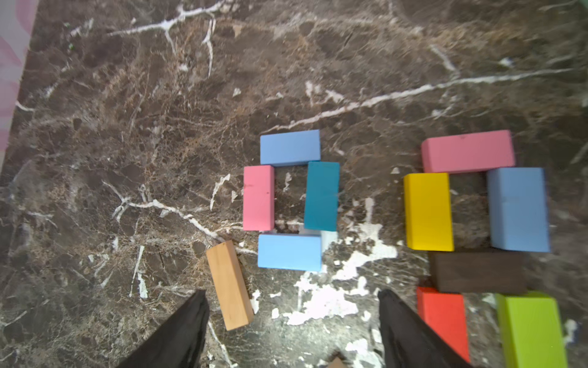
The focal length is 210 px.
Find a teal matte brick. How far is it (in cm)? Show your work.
Pixel: (321, 205)
Endpoints: (320, 229), (324, 162)
Span in pixels = sqrt((324 - 320)^2 + (229 - 162)^2) = 67 px
Actual span ≈ 5.9 cm
Depth = focal length * actual span / span in pixels = 210 * 5.9 / 67 = 18.5 cm
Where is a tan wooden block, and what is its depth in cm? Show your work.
Pixel: (223, 262)
Endpoints: (215, 289), (243, 281)
Span in pixels = sqrt((243 - 215)^2 + (289 - 281)^2) = 29 px
Actual span ≈ 2.8 cm
Depth = focal length * actual span / span in pixels = 210 * 2.8 / 29 = 20.3 cm
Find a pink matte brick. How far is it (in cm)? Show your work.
Pixel: (474, 152)
Endpoints: (465, 134), (470, 171)
Span in pixels = sqrt((470 - 465)^2 + (171 - 134)^2) = 37 px
Actual span ≈ 3.0 cm
Depth = focal length * actual span / span in pixels = 210 * 3.0 / 37 = 17.0 cm
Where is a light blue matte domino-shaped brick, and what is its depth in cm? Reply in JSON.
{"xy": [519, 225], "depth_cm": 15.9}
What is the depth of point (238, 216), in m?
0.223
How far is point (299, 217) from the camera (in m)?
0.209
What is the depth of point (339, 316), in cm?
19.1
